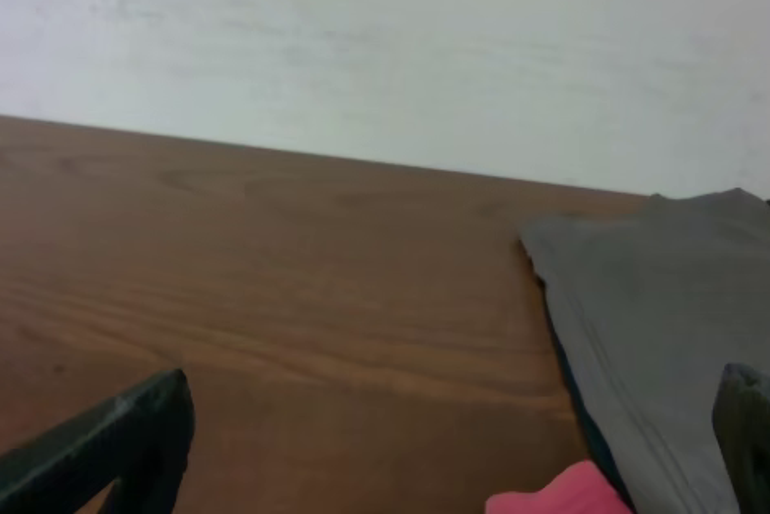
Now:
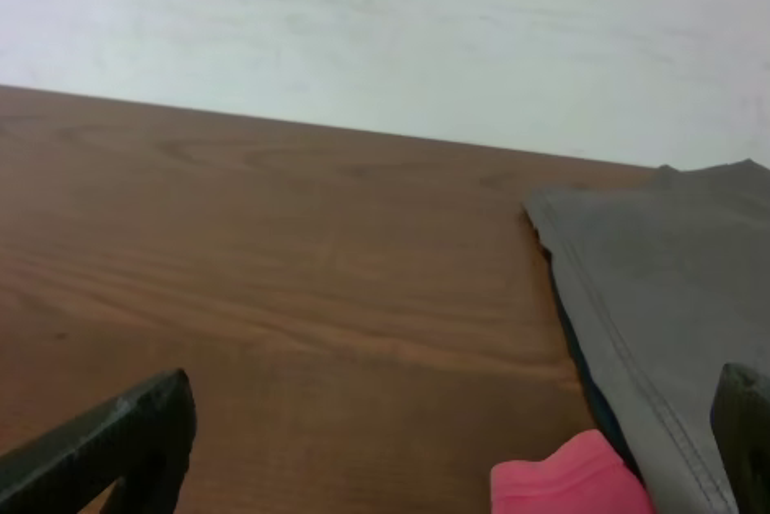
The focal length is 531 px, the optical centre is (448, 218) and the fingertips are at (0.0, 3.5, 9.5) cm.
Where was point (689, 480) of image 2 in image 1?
[681, 511]
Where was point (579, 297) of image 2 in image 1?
[573, 327]
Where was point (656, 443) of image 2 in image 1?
[648, 473]
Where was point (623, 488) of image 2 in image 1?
out of view
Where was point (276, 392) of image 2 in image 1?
[273, 423]
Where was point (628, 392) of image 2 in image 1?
[621, 422]
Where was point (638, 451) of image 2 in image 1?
[630, 480]
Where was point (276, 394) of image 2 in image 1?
[273, 425]
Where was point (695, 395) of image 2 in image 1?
[687, 423]
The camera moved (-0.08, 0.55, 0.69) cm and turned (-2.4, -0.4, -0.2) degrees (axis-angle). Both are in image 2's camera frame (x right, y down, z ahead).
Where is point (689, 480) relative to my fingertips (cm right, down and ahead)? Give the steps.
Match in image 1: (681, 511)
Lens distortion: small, but there's too little parallax to triangulate reliably
Depth by eye ~ 22.7 cm
Right of the camera = (x - centre x) * depth / focal length = (689 - 448) * 22.7 / 531 = 10.3 cm
Down from the camera = (y - centre y) * depth / focal length = (480 - 218) * 22.7 / 531 = 11.2 cm
Offset = (right, down, depth) - fingertips = (10.3, 11.2, 22.7) - (0.0, 3.5, 9.5) = (10.3, 7.7, 13.2) cm
Is that point where the fingertips would close? no
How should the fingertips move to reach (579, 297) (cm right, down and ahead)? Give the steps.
Match in image 1: (573, 327)
Lens distortion: small
Corrected for the turn = (573, 327) rotated by (2.4, 0.4, 0.2) degrees = (576, 305)
Disparity in y = 305 - 297 = 8 px, too small to triangulate
Depth by eye ~ 34.9 cm
Right of the camera = (x - centre x) * depth / focal length = (579 - 448) * 34.9 / 531 = 8.6 cm
Down from the camera = (y - centre y) * depth / focal length = (297 - 218) * 34.9 / 531 = 5.2 cm
Offset = (right, down, depth) - fingertips = (8.6, 5.2, 34.9) - (0.0, 3.5, 9.5) = (8.6, 1.7, 25.4) cm
Is that point where the fingertips would close? no
